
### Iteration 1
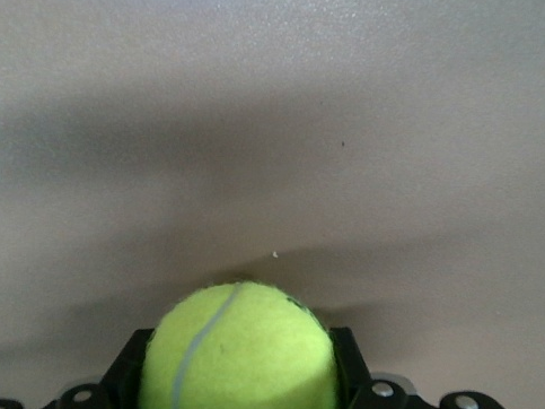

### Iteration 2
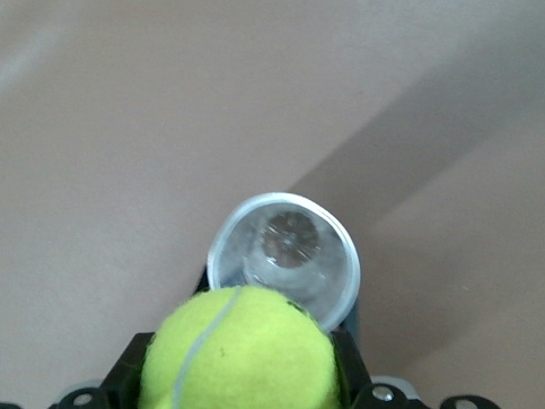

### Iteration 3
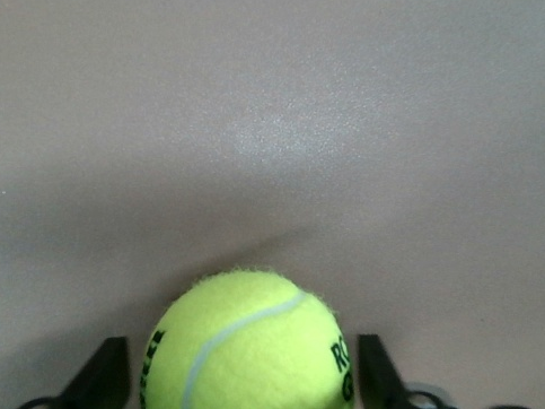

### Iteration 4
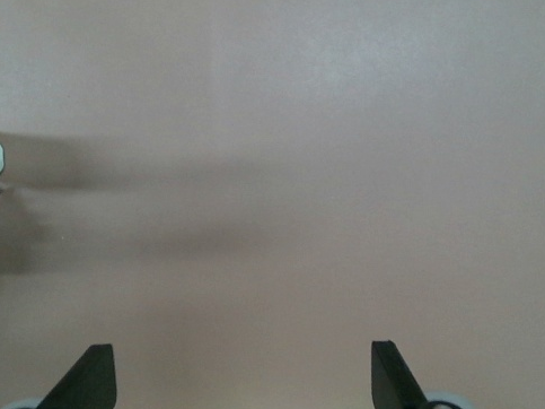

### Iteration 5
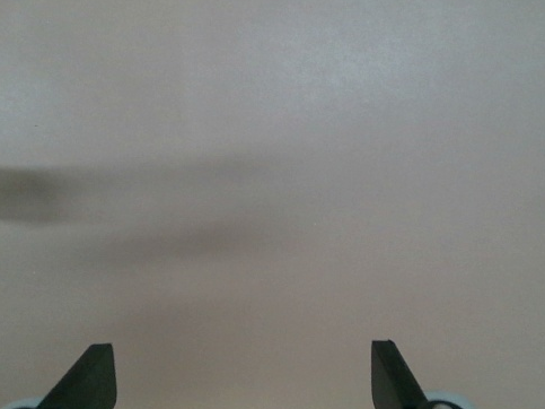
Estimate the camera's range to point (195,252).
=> 0.625 m
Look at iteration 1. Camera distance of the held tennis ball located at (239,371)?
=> 0.119 m
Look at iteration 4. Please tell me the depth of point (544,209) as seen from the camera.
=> 0.631 m
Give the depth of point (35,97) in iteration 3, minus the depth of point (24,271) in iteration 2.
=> -0.323 m
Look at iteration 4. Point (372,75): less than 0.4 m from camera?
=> no
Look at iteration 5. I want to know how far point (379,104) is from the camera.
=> 0.574 m
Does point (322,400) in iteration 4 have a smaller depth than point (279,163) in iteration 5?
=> no
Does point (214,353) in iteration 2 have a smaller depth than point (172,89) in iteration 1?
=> yes
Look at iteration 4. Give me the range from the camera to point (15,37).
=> 0.593 m
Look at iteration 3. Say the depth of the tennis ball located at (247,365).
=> 0.113 m
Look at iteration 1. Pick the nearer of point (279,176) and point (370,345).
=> point (279,176)
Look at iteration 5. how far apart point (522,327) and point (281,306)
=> 0.359 m
